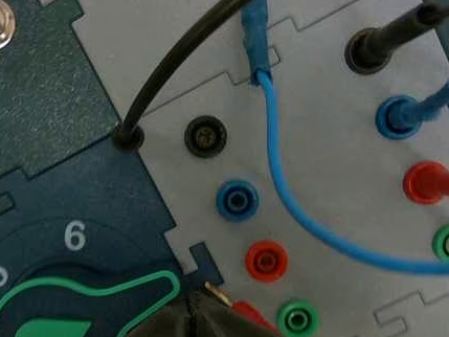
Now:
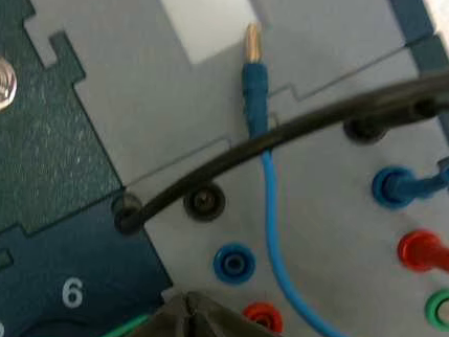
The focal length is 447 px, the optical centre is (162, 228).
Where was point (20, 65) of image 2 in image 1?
[17, 4]
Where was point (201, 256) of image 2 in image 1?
[204, 195]
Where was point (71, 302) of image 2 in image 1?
[74, 245]
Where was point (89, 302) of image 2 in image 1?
[92, 244]
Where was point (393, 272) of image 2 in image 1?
[400, 206]
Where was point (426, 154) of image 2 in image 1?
[429, 79]
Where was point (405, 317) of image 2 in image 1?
[413, 252]
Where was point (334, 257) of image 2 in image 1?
[339, 192]
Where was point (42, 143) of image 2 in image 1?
[41, 83]
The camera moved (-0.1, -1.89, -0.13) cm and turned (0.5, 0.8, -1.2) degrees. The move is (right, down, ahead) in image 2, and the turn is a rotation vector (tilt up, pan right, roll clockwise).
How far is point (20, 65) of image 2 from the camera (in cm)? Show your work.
In image 1: (17, 4)
Lens distortion: small
With the camera's turn undone = (17, 4) rotated by (-0.5, -0.8, 1.2) degrees = (15, 5)
Shift in y = 5 − 65 = -60 px
Pixels from centre = 5 − 228 = -223 px
Depth = (focal length × move down − pixels from centre × move ahead) / shift = (447 × (-1.89) − (-223) × (-0.13)) / (-60) = (-844.83 − 28.99) / (-60) = -873.82 / (-60) = 14.6 cm
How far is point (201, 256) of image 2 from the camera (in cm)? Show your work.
In image 1: (204, 195)
Lens distortion: small
With the camera's turn undone = (204, 195) rotated by (-0.5, -0.8, 1.2) degrees = (198, 200)
Shift in y = 200 − 256 = -56 px
Pixels from centre = 200 − 228 = -28 px
Depth = (focal length × move down − pixels from centre × move ahead) / shift = (447 × (-1.89) − (-28) × (-0.13)) / (-56) = (-844.83 − 3.64) / (-56) = -848.47 / (-56) = 15.2 cm
